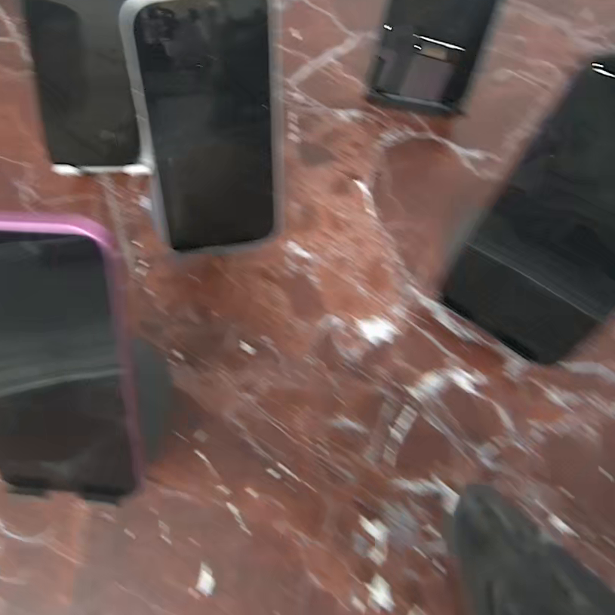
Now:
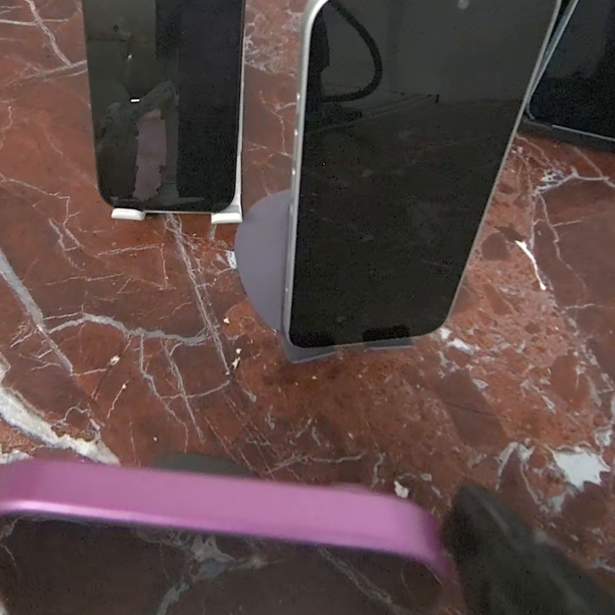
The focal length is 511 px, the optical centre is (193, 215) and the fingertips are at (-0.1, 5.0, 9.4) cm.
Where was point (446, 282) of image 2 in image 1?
[265, 197]
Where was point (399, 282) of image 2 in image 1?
[231, 197]
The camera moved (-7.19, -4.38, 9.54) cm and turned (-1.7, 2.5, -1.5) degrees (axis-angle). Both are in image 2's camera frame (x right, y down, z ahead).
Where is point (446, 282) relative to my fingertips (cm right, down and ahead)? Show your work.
Match in image 1: (265, 197)
Lens distortion: small
Without the rotation = (265, 197) rotated by (1.7, -2.5, 1.5) degrees = (243, 184)
Parallax in x = 243 - 446 = -203 px
Pixels from centre = 243 - 193 = 50 px
Depth = (focal length * move right - pixels from centre * move ahead) / parallax = (511 * (-7.19) - 50 * 9.54) / (-203) = (-3674.09 - 477) / (-203) = -4151.09 / (-203) = 20.4 cm
Right of the camera ~ 10.1 cm
Down from the camera ~ 2.5 cm
From the fingertips = (right, down, depth) - fingertips = (10.1, 2.5, 20.4) - (-0.1, 5.0, 9.4) = (10.2, -2.5, 11.0) cm
Between the fingers? no
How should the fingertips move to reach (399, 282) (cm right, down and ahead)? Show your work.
Match in image 1: (231, 197)
Lens distortion: small
Without the rotation = (231, 197) rotated by (1.7, -2.5, 1.5) degrees = (209, 183)
Parallax in x = 209 - 399 = -190 px
Pixels from centre = 209 - 193 = 16 px
Depth = (focal length * move right - pixels from centre * move ahead) / parallax = (511 * (-7.19) - 16 * 9.54) / (-190) = (-3674.09 - 152.64) / (-190) = -3826.73 / (-190) = 20.1 cm
Right of the camera = (x - centre x) * depth / focal length = (399 - 193) * 20.1 / 511 = 8.1 cm
Down from the camera = (y - centre y) * depth / focal length = (282 - 215) * 20.1 / 511 = 2.6 cm
From the fingertips = (right, down, depth) - fingertips = (8.1, 2.6, 20.1) - (-0.1, 5.0, 9.4) = (8.2, -2.4, 10.7) cm
Between the fingers? no
